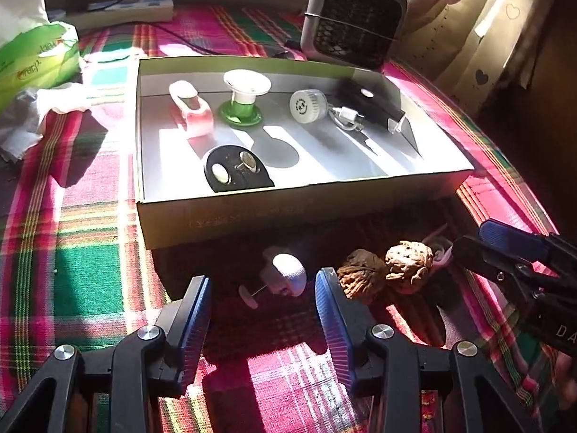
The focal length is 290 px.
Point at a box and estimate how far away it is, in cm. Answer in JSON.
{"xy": [302, 206], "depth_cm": 14.5}
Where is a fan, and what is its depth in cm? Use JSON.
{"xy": [352, 17], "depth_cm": 28.1}
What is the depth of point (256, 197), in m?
0.13
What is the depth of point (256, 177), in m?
0.16
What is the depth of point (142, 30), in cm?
31.9
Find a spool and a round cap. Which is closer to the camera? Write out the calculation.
Spool: at (245, 97), depth ≈ 19.8 cm
Round cap: at (307, 107), depth ≈ 21.8 cm
Comparison: 19.8 < 21.8
Closer: spool
